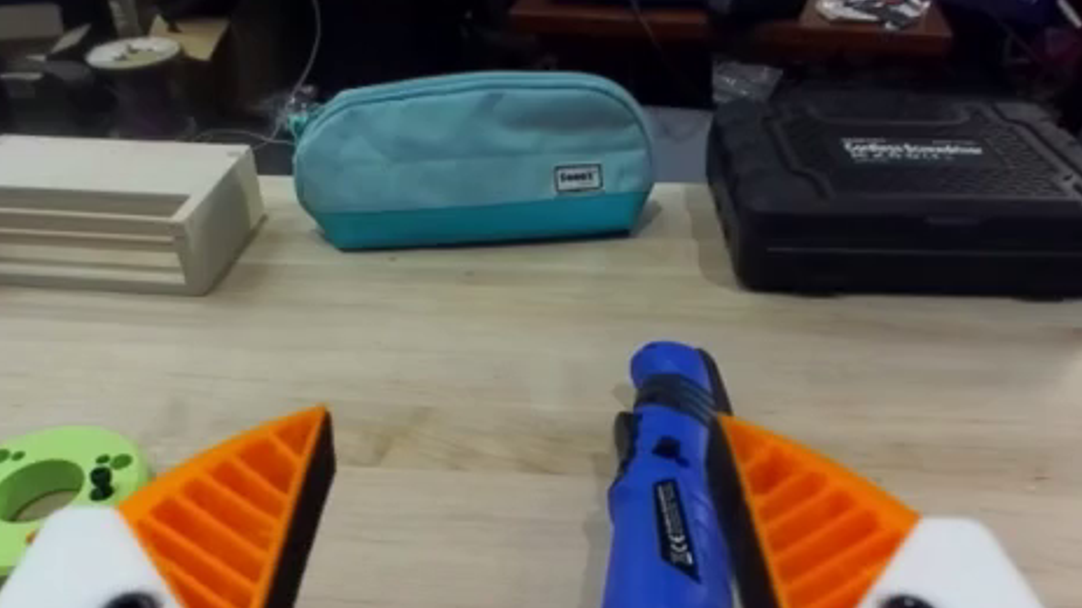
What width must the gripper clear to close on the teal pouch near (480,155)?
~10.5 centimetres
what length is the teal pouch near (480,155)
~23.4 centimetres
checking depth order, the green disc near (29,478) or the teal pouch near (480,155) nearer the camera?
the green disc
